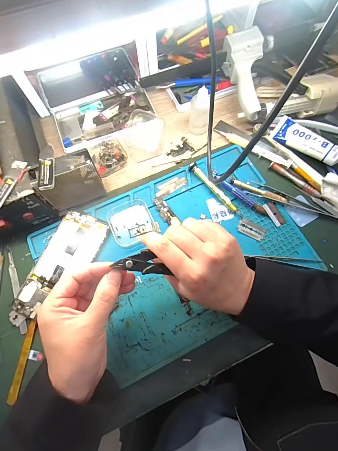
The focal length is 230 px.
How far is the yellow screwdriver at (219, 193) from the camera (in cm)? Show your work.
Edge pixels: (190, 164), (240, 217)
Real size across the line of sight ≈ 11.8 cm
Size in pixels = √((240 − 190)² + (217 − 164)²) = 73 px
Depth = focal length × real size ÷ size in pixels = 230 × 11.8 ÷ 73 = 37.2 cm
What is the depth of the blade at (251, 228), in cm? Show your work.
Edge pixels: (238, 223), (264, 235)
Real size across the line of sight ≈ 4.4 cm
Size in pixels = √((264 − 238)² + (235 − 223)²) = 29 px
Depth = focal length × real size ÷ size in pixels = 230 × 4.4 ÷ 29 = 34.9 cm
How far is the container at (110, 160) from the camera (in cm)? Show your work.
Edge pixels: (94, 165), (124, 150)
Real size across the line of sight ≈ 5.9 cm
Size in pixels = √((124 − 94)² + (165 − 150)²) = 34 px
Depth = focal length × real size ÷ size in pixels = 230 × 5.9 ÷ 34 = 39.9 cm
